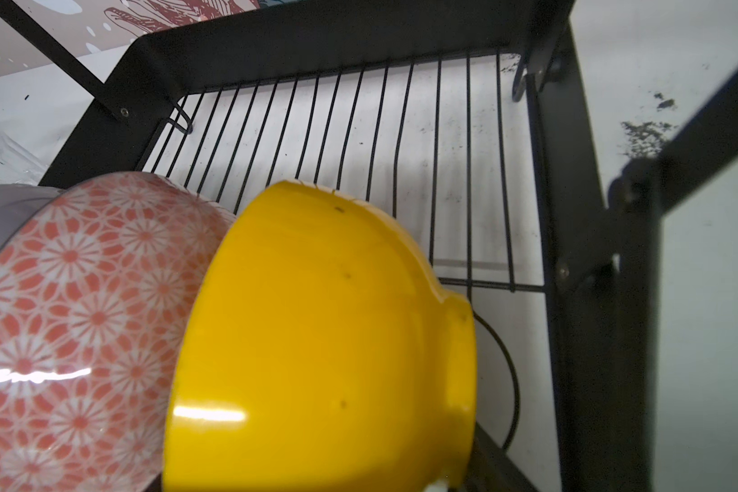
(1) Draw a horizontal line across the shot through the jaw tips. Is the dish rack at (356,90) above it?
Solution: yes
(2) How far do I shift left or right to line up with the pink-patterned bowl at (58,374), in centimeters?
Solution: left: 6.8 cm
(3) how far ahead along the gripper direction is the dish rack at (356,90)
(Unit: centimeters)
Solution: 19.5 cm
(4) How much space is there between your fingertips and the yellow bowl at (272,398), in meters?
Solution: 0.042 m
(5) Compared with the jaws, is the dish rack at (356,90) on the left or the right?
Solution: right
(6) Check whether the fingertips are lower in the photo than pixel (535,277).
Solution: yes
